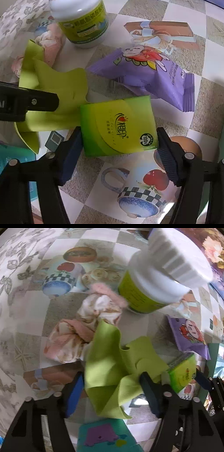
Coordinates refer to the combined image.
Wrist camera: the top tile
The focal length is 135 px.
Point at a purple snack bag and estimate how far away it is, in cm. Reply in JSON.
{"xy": [149, 74], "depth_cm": 10.2}
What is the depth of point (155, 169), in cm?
11.2
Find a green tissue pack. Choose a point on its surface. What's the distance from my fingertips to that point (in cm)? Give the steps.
Where the fingertips would meet: pixel (119, 130), depth ≈ 12.9 cm
Green tissue pack: pixel (118, 127), depth ≈ 10.6 cm
Ahead = object depth - fingertip depth = 10.6 - 12.9 = -2.3 cm
Right of the fingertips ≈ -0.1 cm
Down from the fingertips ≈ -0.9 cm
Total distance = √(ahead² + right² + down²) = √((-2.3)² + (-0.1)² + (-0.9)²) = 2.5 cm
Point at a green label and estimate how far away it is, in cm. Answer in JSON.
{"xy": [85, 26], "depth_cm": 12.6}
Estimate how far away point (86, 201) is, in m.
0.108
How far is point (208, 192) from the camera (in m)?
0.075
